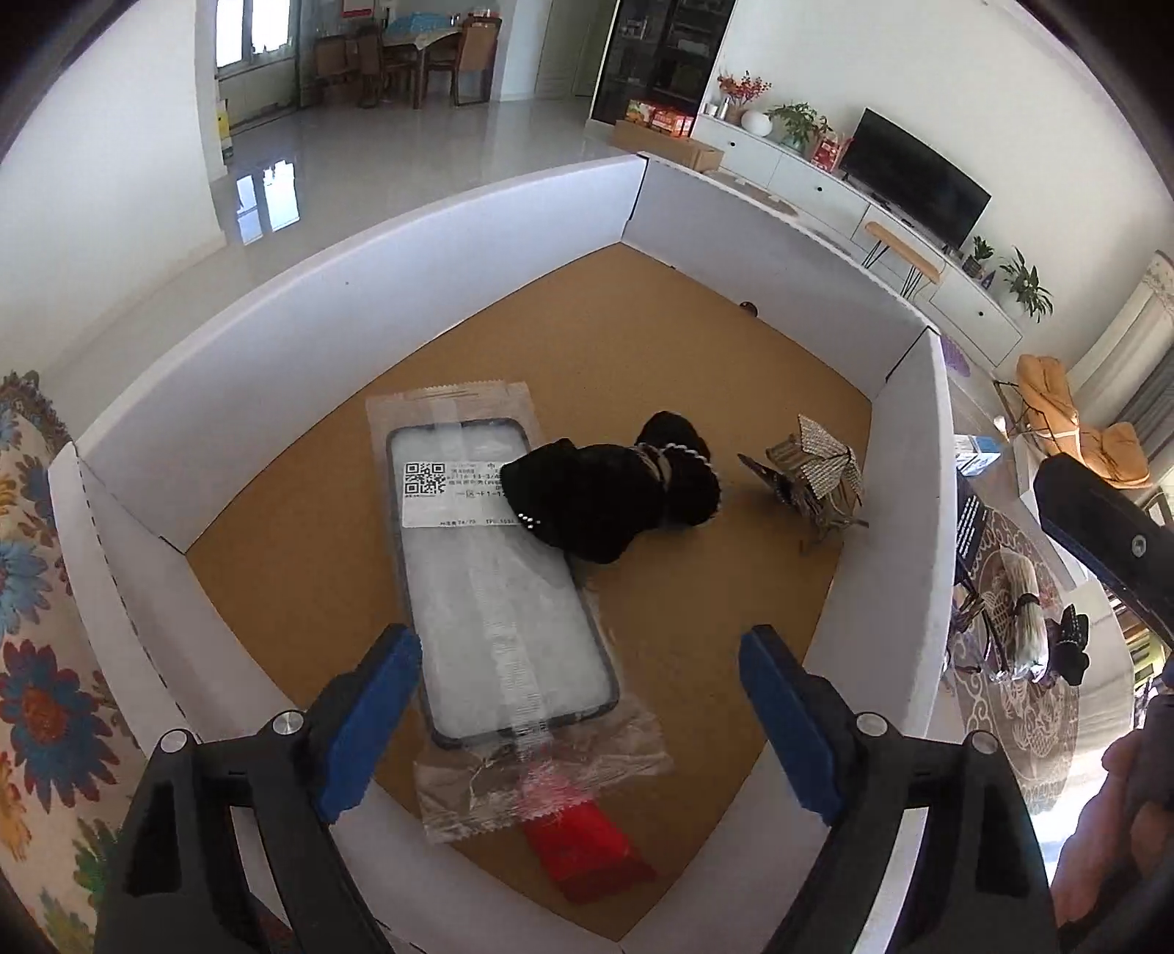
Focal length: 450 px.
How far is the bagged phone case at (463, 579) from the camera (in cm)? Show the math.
True size: about 6.8 cm
Edges: (404, 593), (564, 557)
Apparent size = sqrt((564 - 404)^2 + (593 - 557)^2) = 164 px
Depth = focal length * true size / apparent size = 450 * 6.8 / 164 = 18.7 cm
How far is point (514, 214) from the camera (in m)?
0.260
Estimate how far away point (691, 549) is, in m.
0.230
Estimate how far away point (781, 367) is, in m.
0.330
